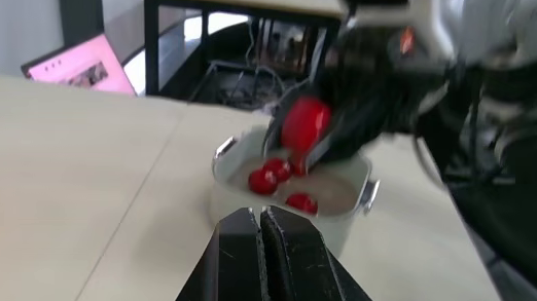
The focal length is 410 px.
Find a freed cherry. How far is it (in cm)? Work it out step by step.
Location: (279, 166)
Opposite edges: (269, 160), (289, 177)
Apparent span = sqrt((289 - 269)**2 + (177 - 160)**2) = 26 px
Real span ~ 2.9 cm
Depth = focal length * real span / apparent span = 410 * 2.9 / 26 = 45.7 cm
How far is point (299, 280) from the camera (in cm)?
6.5
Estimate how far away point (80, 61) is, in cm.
100.1
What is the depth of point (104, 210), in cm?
44.9
